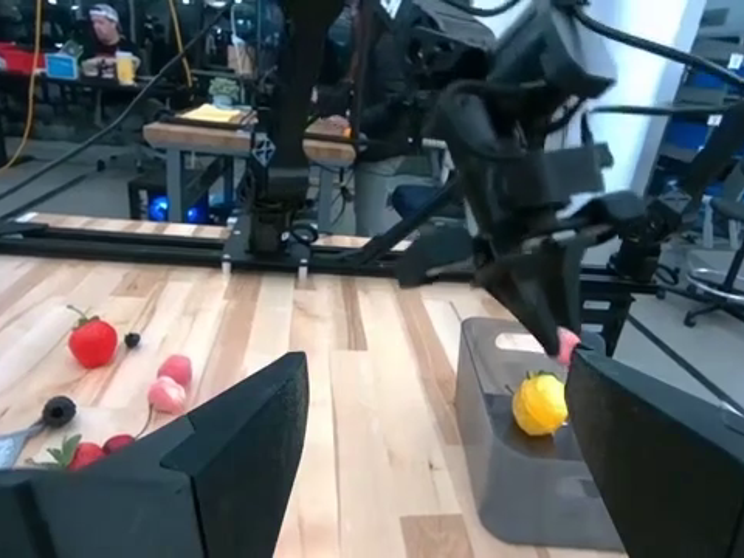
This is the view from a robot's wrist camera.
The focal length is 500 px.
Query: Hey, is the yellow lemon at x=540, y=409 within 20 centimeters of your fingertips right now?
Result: No
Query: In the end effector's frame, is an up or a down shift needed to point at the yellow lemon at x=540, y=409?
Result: Down
